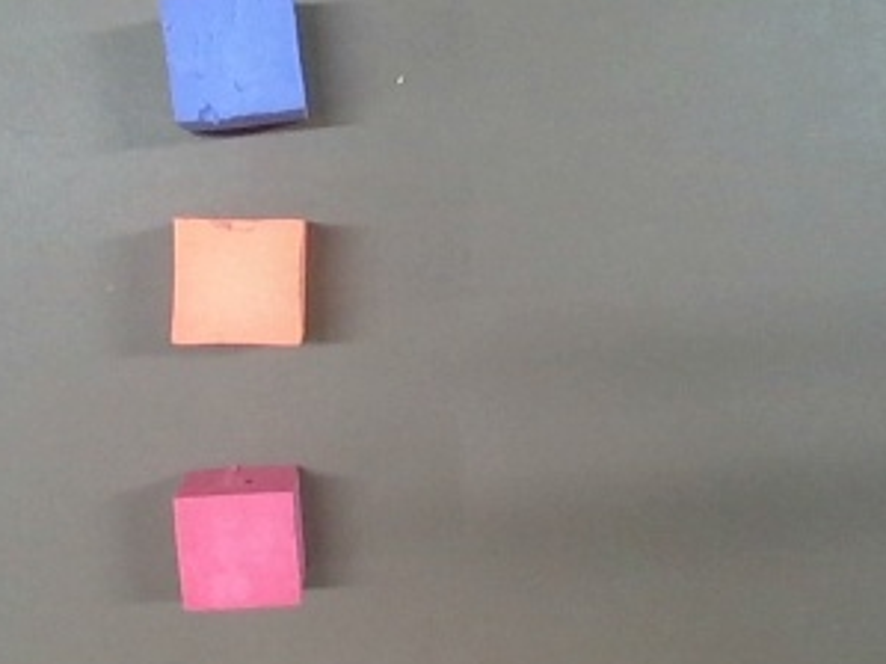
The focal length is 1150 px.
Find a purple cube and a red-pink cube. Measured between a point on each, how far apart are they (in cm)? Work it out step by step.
Purple cube: pixel (229, 37), depth ≈ 52.5 cm
Red-pink cube: pixel (238, 514), depth ≈ 56.5 cm
Offset in the image plane ≈ 22.1 cm
Depth offset = 56.5 − 52.5 = 4.0 cm
Straight-line distance = √(offset in the image plane² + depth offset²) = √(22.1² + 4.0²) = 22.5 cm
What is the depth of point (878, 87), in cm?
57.8
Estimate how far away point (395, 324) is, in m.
0.61
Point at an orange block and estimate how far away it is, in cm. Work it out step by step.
Pixel: (238, 268)
Opposite edges: (176, 283), (303, 283)
Apparent size = 303 − 176 = 127 px
Physical size ≈ 6.1 cm
Depth = focal length × physical size ÷ apparent size = 1150 × 6.1 ÷ 127 = 55.2 cm
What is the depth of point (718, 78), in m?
0.58
